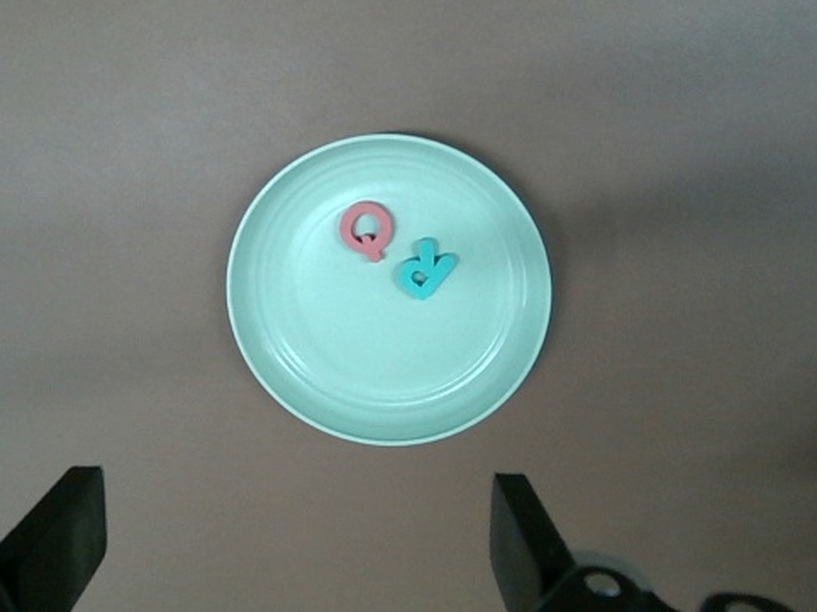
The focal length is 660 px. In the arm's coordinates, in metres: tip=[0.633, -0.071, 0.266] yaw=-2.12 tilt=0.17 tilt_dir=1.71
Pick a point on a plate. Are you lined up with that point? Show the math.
Plate: at (378, 363)
Where the gripper would land: (378, 272)
Gap right in the image ≈ 0.000 m
Gap up in the image ≈ -0.061 m
Image right, in the arm's axes = (cos(yaw), sin(yaw)) = (cos(-2.12), sin(-2.12)) = (-0.522, -0.853)
Image up, in the arm's axes = (-sin(yaw), cos(yaw)) = (0.853, -0.522)
Move = gap right × image right + gap up × image up = 0.000 × (-0.522, -0.853) + (-0.061) × (0.853, -0.522) = (-0.052, 0.032) m
New position = tip + move = (0.633, -0.071) + (-0.052, 0.032) = (0.581, -0.039) m
Distance to move = √((-0.052)² + 0.032²) = 0.061 m
Lined up (within 0.02 m)? 0.061 ≥ 0.02, so no
